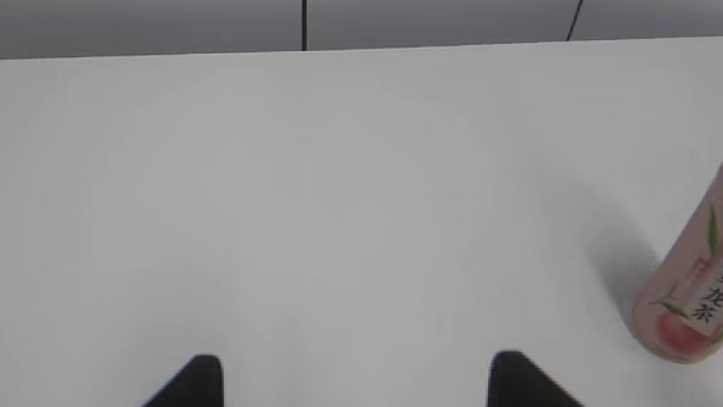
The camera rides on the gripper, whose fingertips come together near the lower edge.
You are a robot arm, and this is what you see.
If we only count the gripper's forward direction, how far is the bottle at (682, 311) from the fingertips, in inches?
I'd say 10.5 in.
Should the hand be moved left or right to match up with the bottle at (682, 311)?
Easy: right.
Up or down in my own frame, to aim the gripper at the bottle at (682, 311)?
Move down.
